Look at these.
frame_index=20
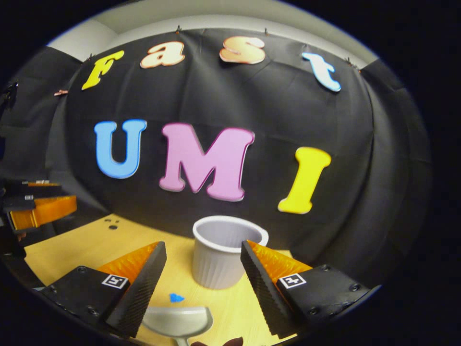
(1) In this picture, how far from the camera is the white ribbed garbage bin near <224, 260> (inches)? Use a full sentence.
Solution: From the viewpoint of this photo, the white ribbed garbage bin near <224, 260> is 13.6 in away.
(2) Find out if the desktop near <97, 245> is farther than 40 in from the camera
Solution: No
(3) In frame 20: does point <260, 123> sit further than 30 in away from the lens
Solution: No
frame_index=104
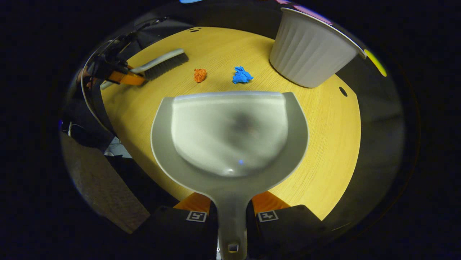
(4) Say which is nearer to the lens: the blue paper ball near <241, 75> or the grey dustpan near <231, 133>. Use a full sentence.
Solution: Of the blue paper ball near <241, 75> and the grey dustpan near <231, 133>, the shallower in depth is the grey dustpan.
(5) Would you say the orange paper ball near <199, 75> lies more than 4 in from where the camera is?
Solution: Yes
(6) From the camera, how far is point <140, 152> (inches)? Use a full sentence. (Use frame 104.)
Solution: Looking through the camera, point <140, 152> is about 7.4 in away.
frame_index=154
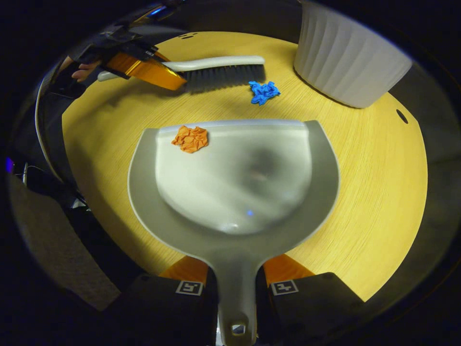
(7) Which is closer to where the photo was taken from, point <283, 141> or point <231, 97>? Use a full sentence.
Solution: Looking at point <283, 141> and point <231, 97>, what sits nearer the lens is point <283, 141>.
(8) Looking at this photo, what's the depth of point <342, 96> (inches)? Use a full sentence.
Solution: Looking through the camera, point <342, 96> is about 6.5 in away.
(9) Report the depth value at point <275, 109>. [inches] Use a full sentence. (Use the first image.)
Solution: Point <275, 109> lies at roughly 21.9 in from the camera.
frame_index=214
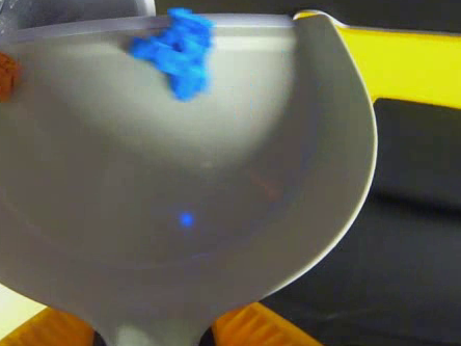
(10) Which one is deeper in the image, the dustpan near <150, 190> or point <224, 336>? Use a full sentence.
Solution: Comparing the dustpan near <150, 190> and point <224, 336>, the more distant object is the dustpan near <150, 190>.
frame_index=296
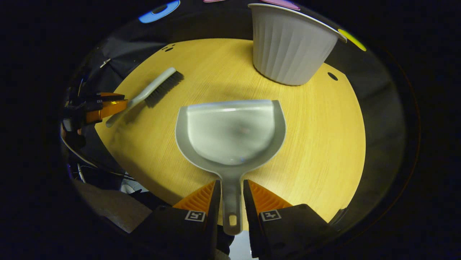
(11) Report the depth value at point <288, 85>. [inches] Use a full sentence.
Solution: The distance between the lens and point <288, 85> is 9.7 in.
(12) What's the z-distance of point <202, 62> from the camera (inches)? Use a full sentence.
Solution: The z-distance from the camera to point <202, 62> is 11.8 in.
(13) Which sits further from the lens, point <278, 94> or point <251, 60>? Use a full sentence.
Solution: Ranking point <251, 60> and point <278, 94> by depth, the farther comes out as point <251, 60>.
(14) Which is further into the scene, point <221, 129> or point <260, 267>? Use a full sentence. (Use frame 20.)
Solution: Between point <221, 129> and point <260, 267>, the more distant from the lens is point <221, 129>.
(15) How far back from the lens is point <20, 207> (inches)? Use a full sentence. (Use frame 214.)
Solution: From the lens, point <20, 207> is about 5.5 in away.
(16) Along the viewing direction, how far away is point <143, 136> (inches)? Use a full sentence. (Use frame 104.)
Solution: The depth at point <143, 136> is 7.8 in.
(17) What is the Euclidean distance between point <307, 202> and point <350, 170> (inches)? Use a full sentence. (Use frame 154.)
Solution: distance from point <307, 202> to point <350, 170> is roughly 3.7 in
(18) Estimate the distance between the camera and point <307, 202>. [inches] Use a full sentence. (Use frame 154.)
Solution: Relative to the camera, point <307, 202> sits at a depth of 5.6 in.
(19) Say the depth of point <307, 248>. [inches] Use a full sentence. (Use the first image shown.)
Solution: Along the camera's viewing axis, point <307, 248> is 26.7 in out.
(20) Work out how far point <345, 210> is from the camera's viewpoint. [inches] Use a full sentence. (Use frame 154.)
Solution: The distance between the lens and point <345, 210> is 5.8 in.
